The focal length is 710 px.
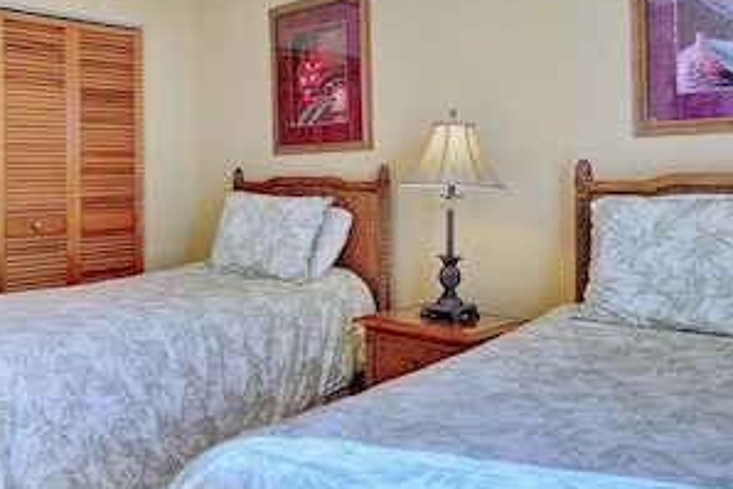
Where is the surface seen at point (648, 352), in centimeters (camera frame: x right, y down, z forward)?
(73, 28, 216)

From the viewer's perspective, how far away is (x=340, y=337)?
10.8ft

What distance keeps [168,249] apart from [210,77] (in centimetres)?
111

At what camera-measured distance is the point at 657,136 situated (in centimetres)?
286

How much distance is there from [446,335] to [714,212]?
0.93m

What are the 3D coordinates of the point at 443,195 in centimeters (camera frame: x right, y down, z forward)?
(32, -24, 334)

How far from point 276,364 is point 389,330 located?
468 millimetres

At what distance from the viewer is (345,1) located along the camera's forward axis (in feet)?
11.9

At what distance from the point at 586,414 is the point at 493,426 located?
22 centimetres

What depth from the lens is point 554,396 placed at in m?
1.74

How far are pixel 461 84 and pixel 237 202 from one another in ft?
4.16

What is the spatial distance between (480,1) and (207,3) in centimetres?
186

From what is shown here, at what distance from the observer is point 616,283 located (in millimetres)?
2506

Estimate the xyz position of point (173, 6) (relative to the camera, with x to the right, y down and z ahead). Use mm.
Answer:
(-1205, -1490, 4183)

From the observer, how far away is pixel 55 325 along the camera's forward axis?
232cm

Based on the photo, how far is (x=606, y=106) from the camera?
2.96 meters

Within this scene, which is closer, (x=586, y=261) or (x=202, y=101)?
(x=586, y=261)

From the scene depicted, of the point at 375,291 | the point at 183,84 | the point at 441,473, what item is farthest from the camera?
the point at 183,84

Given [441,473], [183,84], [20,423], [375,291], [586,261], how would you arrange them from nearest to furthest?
[441,473]
[20,423]
[586,261]
[375,291]
[183,84]

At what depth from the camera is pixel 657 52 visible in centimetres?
282

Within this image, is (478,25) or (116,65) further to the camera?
(116,65)

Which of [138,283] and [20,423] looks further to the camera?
[138,283]

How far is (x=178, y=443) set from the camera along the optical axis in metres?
2.50
